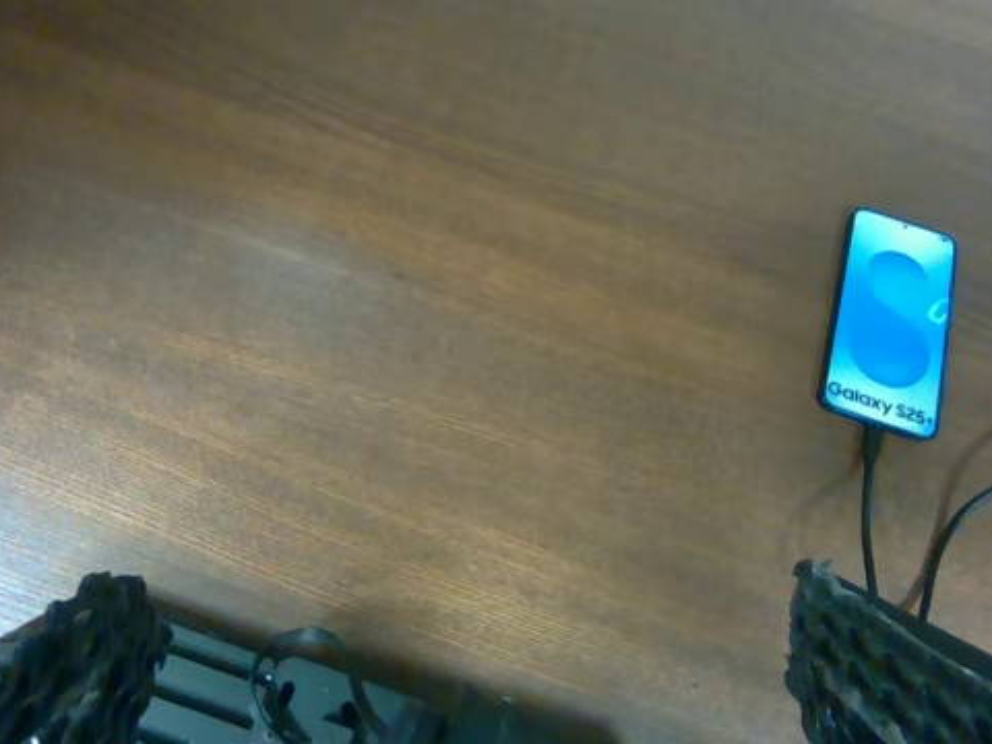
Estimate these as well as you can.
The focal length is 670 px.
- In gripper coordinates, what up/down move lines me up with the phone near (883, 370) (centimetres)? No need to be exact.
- It's 12 cm down in the gripper's frame.
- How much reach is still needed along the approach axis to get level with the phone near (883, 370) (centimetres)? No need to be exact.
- 32 cm more.
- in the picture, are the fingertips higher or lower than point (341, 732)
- In the picture, the fingertips appear higher than point (341, 732).
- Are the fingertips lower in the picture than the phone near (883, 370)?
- Yes.
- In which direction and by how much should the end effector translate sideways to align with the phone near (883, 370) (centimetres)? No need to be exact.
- It's 26 cm to the right.
